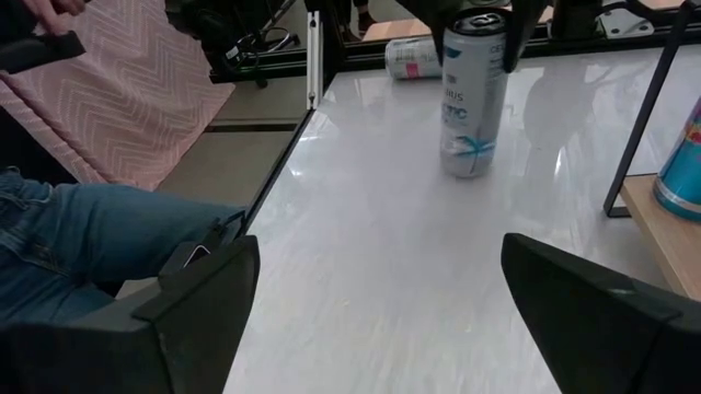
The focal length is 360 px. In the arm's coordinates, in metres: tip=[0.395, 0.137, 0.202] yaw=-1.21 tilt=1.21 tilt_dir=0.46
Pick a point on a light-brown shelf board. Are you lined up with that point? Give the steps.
Light-brown shelf board: at (673, 233)
Going straight down, the gripper lands: below the picture
Error right in the picture ≈ 0.187 m
Error up in the picture ≈ 0.099 m
Picture right, in the arm's axes = (cos(yaw), sin(yaw)) = (cos(-1.21), sin(-1.21)) = (0.353, -0.936)
Picture up, in the arm's axes = (-sin(yaw), cos(yaw)) = (0.936, 0.353)
Move = error right * picture right + error up * picture up = 0.187 * (0.353, -0.936) + 0.099 * (0.936, 0.353) = (0.159, -0.140) m
Goal = tip + move = (0.395, 0.137) + (0.159, -0.140) = (0.554, -0.003) m
Length of the move = sqrt(0.159^2 + (-0.140)^2) = 0.212 m
Lined up (within 0.02 m)? 0.212 >= 0.02, so no
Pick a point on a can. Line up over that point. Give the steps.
Can: at (475, 78)
Going straight down, the gripper lands: below the picture
Error right in the picture ≈ 0.084 m
Error up in the picture ≈ 0.219 m
Picture right, in the arm's axes = (cos(yaw), sin(yaw)) = (cos(-1.21), sin(-1.21)) = (0.353, -0.936)
Picture up, in the arm's axes = (-sin(yaw), cos(yaw)) = (0.936, 0.353)
Move = error right * picture right + error up * picture up = 0.084 * (0.353, -0.936) + 0.219 * (0.936, 0.353) = (0.235, -0.001) m
Goal = tip + move = (0.395, 0.137) + (0.235, -0.001) = (0.630, 0.136) m
Length of the move = sqrt(0.235^2 + (-0.001)^2) = 0.235 m
Lined up to begin with (within 0.02 m)? 0.235 >= 0.02, so no
